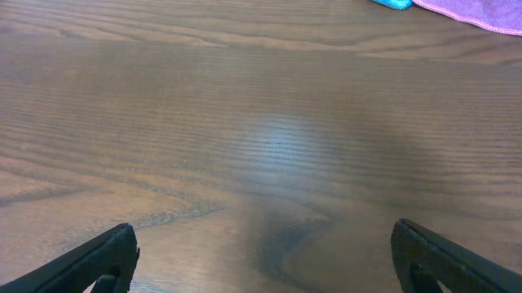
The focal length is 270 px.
1. Are the gripper fingertips closer than 60cm to the purple cloth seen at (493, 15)?
yes
